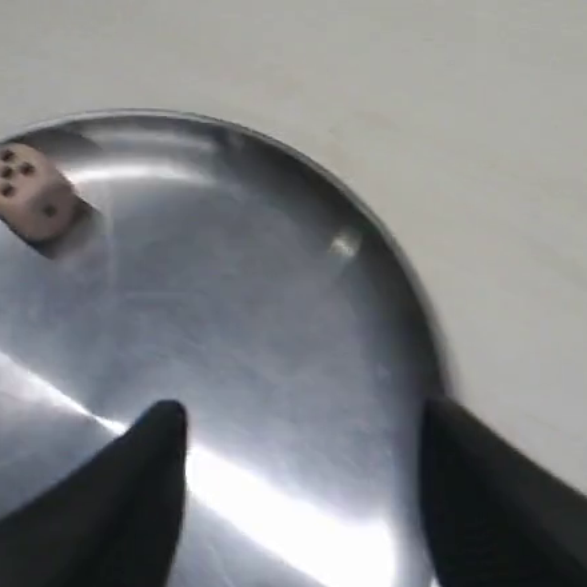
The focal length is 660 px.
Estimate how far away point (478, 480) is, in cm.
9.0
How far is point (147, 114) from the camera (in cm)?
28.8
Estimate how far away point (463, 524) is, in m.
0.097
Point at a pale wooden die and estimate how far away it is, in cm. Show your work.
Pixel: (22, 186)
Opposite edges: (1, 218), (51, 163)
Size in pixels = sqrt((51 - 1)^2 + (218 - 163)^2) = 74 px
Physical size: about 2.9 cm
Depth = focal length * physical size / size in pixels = 660 * 2.9 / 74 = 25.9 cm
